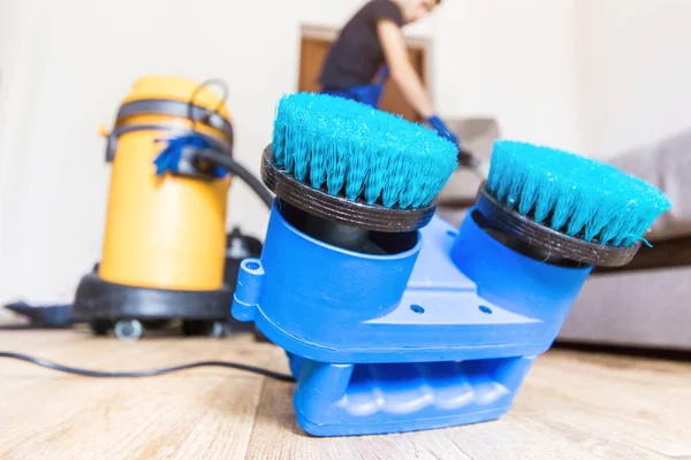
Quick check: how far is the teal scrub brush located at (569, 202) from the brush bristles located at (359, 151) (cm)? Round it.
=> 17
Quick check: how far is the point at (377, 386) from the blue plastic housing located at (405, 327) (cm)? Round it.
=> 6
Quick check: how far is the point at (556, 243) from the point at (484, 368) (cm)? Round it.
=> 13
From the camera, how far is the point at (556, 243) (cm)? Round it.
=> 39
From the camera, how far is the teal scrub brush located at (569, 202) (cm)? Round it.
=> 39
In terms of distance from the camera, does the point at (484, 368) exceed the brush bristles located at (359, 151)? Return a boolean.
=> True
